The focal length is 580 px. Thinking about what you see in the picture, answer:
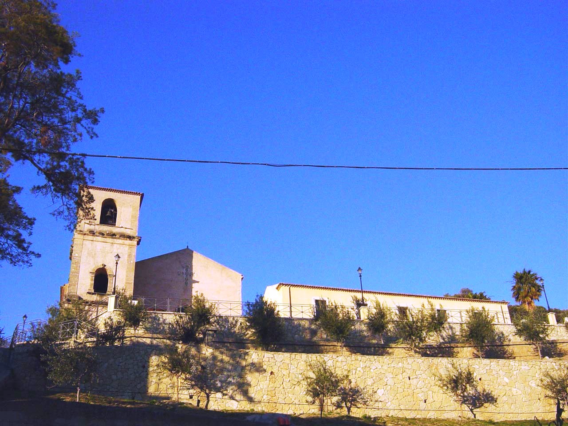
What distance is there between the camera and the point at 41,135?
840 inches

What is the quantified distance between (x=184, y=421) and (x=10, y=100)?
42.0ft

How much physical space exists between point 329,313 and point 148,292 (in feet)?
45.6

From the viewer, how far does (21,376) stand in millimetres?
26719

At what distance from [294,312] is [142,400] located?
14.0m

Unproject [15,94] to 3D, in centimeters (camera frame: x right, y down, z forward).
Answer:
(-967, -425, 2097)

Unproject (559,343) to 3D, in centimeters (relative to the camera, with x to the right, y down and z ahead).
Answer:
(1699, 802, 3591)

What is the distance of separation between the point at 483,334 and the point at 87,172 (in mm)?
23700

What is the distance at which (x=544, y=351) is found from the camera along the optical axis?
1382 inches

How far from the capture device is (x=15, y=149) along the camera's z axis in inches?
647

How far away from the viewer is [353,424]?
23125 millimetres

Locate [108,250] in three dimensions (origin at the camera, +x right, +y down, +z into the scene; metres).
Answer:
(-11.53, 2.43, 38.19)

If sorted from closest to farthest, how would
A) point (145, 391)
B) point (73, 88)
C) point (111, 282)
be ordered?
point (73, 88)
point (145, 391)
point (111, 282)

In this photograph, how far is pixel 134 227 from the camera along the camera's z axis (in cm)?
3972

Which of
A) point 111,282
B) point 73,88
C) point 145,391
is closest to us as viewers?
point 73,88

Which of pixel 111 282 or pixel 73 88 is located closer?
pixel 73 88

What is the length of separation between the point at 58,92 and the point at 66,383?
12.5 m

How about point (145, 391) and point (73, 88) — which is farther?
point (145, 391)

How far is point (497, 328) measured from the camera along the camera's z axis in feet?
118

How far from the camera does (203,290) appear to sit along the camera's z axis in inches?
1608

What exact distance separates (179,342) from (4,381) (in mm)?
7918

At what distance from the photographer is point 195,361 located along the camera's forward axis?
2686cm

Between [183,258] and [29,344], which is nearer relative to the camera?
[29,344]
